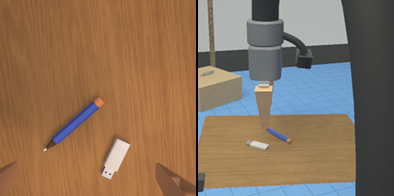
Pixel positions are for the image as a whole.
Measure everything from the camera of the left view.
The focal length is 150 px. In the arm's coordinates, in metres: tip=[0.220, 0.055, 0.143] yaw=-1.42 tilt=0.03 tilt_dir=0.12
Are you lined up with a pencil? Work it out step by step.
Pencil: at (75, 122)
Where the gripper would land: (90, 142)
Gap right in the image: about -0.015 m
Gap up in the image: about 0.026 m
Image right, in the arm's axes = (cos(yaw), sin(yaw)) = (cos(-1.42), sin(-1.42)) = (0.150, -0.989)
Image up, in the arm's axes = (-sin(yaw), cos(yaw)) = (0.989, 0.150)
Move = gap right * image right + gap up * image up = -0.015 * (0.150, -0.989) + 0.026 * (0.989, 0.150) = (0.023, 0.019) m
Goal = tip + move = (0.220, 0.055) + (0.023, 0.019) = (0.243, 0.074) m
Distance to move = sqrt(0.023^2 + 0.019^2) = 0.030 m
Lined up (within 0.02 m)? 0.030 >= 0.02, so no
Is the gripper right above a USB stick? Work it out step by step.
USB stick: at (115, 157)
Where the gripper would land: (90, 142)
Gap right in the image: about 0.028 m
Gap up in the image: about -0.014 m
Image right, in the arm's axes = (cos(yaw), sin(yaw)) = (cos(-1.42), sin(-1.42)) = (0.150, -0.989)
Image up, in the arm's axes = (-sin(yaw), cos(yaw)) = (0.989, 0.150)
Move = gap right * image right + gap up * image up = 0.028 * (0.150, -0.989) + (-0.014) * (0.989, 0.150) = (-0.010, -0.030) m
Goal = tip + move = (0.220, 0.055) + (-0.010, -0.030) = (0.210, 0.025) m
Distance to move = sqrt((-0.010)^2 + (-0.030)^2) = 0.032 m
Lined up (within 0.02 m)? 0.032 >= 0.02, so no
